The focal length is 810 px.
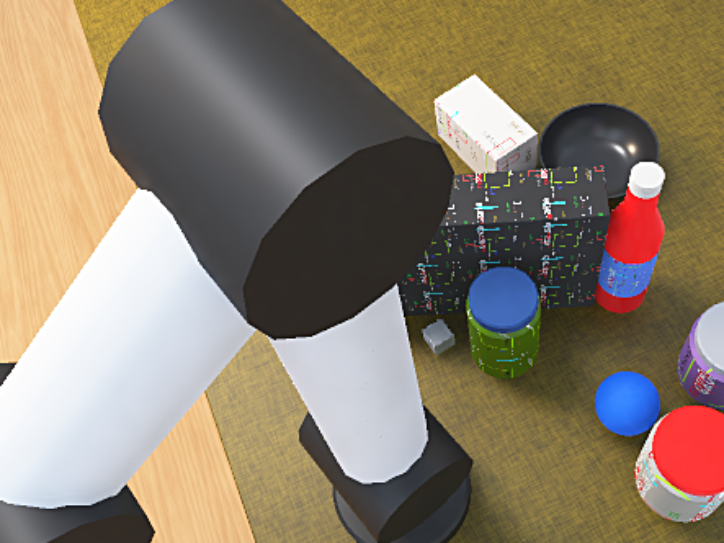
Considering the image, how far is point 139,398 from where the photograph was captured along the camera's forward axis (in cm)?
39.0

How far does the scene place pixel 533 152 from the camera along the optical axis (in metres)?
1.002

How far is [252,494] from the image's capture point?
2.920 ft

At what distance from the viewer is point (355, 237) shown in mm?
339

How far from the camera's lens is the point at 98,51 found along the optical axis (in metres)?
1.261

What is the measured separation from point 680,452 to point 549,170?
294 mm

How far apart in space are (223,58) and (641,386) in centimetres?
61.9

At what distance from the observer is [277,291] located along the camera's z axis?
33.0 centimetres

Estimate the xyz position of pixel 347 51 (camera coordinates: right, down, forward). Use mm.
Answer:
(-21, -317, 1183)

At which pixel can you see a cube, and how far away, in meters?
[438,336], 0.914 meters

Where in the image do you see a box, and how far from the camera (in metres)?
(484,130), 0.987 metres

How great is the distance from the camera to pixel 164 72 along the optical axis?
0.339 meters

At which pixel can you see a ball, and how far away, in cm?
(628,403), 80.2 cm

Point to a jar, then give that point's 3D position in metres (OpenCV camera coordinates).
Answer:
(504,321), at (0.140, 0.049, 0.792)

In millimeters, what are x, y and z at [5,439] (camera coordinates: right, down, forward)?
(-177, 83, 418)

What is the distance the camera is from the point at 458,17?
1.182m
